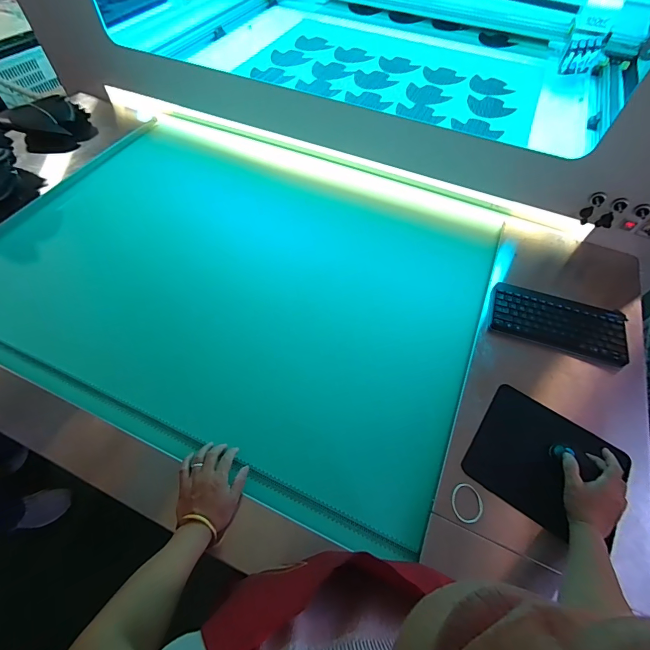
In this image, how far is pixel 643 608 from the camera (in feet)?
1.751

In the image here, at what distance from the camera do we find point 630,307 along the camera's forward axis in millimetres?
876

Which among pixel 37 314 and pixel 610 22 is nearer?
pixel 37 314

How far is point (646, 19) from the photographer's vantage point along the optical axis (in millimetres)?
1502

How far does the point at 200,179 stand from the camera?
1321 mm

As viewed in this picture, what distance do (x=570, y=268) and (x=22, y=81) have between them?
229.2 centimetres

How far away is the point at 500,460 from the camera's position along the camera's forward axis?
64.5 centimetres

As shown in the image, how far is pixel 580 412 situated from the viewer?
71.8 cm

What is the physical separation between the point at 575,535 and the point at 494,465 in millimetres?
143

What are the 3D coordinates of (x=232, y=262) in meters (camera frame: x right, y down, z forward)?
(-0.344, -0.232, 1.300)

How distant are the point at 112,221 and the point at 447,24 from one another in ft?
6.768

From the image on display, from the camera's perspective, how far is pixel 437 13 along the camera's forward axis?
6.392 ft

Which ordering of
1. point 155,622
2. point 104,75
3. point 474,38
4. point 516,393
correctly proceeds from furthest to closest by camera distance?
point 474,38
point 104,75
point 516,393
point 155,622

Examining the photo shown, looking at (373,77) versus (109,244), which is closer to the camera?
(109,244)

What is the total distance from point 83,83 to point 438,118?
1340 mm

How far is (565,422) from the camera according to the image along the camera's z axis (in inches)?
27.05

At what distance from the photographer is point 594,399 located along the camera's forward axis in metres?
0.716

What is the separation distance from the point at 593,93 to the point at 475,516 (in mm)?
1816

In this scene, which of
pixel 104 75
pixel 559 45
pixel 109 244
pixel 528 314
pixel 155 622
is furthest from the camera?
pixel 559 45

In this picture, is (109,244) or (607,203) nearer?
(607,203)

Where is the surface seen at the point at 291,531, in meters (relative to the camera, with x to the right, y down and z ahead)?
(-0.056, 0.345, 0.584)

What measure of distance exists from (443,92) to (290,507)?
1653 millimetres

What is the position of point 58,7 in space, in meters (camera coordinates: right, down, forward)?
(-0.850, -1.013, 1.116)
